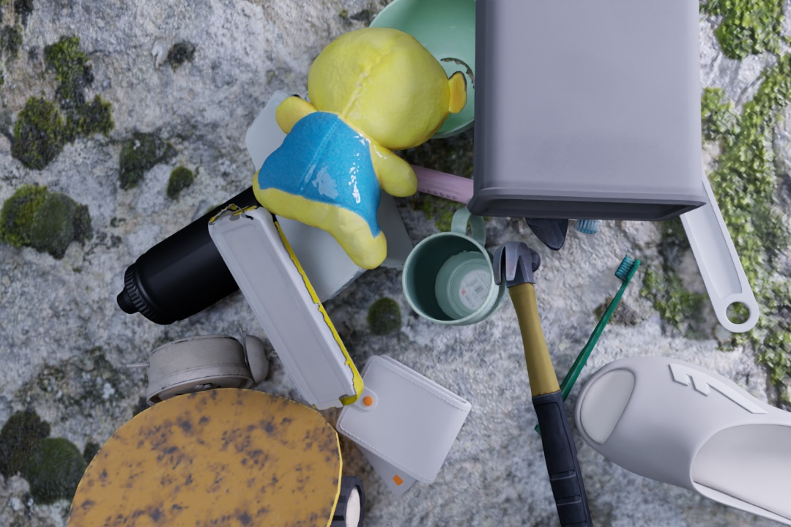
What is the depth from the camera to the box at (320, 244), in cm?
69.5
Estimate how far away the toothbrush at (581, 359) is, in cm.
63.8
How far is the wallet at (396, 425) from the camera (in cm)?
67.0
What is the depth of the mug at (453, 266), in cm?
63.5
